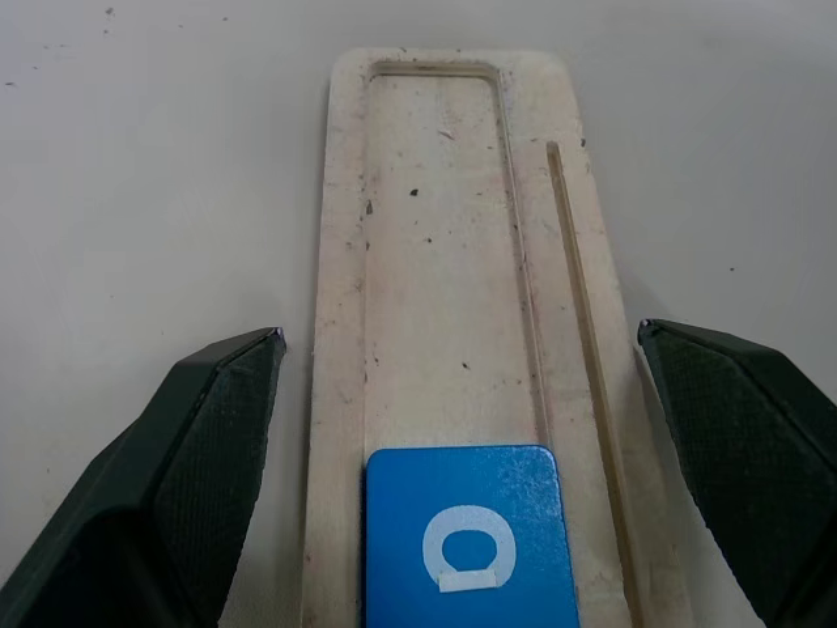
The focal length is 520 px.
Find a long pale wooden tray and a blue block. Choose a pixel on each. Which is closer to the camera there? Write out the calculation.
Long pale wooden tray: pixel (472, 327), depth ≈ 10.6 cm
Blue block: pixel (466, 533), depth ≈ 8.2 cm
Compare the depths: 8.2 < 10.6
Closer: blue block
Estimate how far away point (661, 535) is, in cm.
8.7
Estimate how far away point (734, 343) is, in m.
0.079
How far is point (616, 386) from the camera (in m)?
0.098
